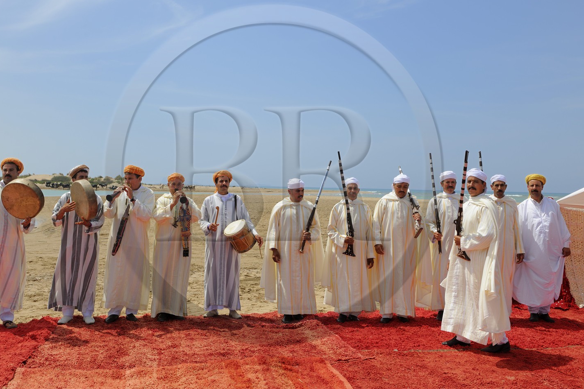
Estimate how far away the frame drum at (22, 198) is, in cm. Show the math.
Endpoints: (1, 198), (44, 198)
Actual span ≈ 43.6 cm
Span in the image = 44 − 1 = 43 px
Focal length ≈ 560 px
Distance = focal length × actual span ÷ span in the image = 560 × 43.6 ÷ 43 = 567.8 cm
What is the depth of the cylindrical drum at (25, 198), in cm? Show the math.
Endpoints: (1, 198), (44, 198)
Actual span ≈ 43.4 cm
Span in the image = 44 − 1 = 43 px
Distance = focal length × actual span ÷ span in the image = 560 × 43.4 ÷ 43 = 565.2 cm
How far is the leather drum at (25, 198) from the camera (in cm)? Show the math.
Endpoints: (1, 198), (44, 199)
Actual span ≈ 43.5 cm
Span in the image = √((44 − 1)² + (199 − 198)²) = 43 px
Distance = focal length × actual span ÷ span in the image = 560 × 43.5 ÷ 43 = 566.5 cm
